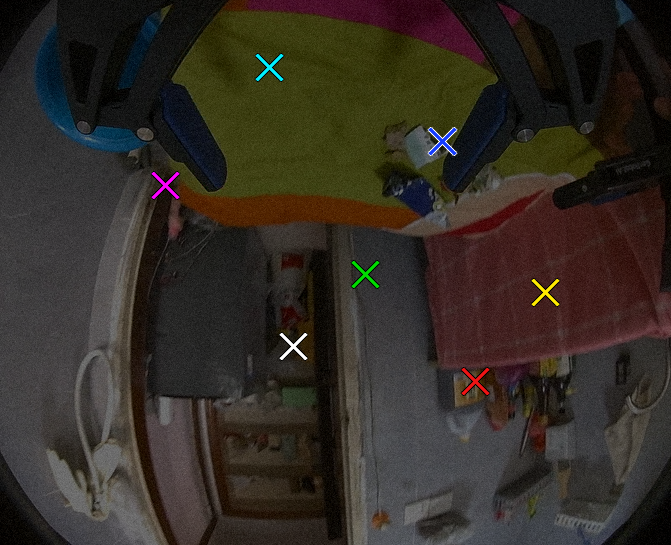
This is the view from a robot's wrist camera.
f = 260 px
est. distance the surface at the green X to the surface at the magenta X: 84 cm
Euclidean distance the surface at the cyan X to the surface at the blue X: 18 cm
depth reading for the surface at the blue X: 23 cm
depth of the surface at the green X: 75 cm
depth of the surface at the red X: 59 cm
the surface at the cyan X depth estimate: 13 cm
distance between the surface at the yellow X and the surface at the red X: 40 cm
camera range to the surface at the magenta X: 82 cm
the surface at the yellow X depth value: 31 cm
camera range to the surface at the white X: 158 cm
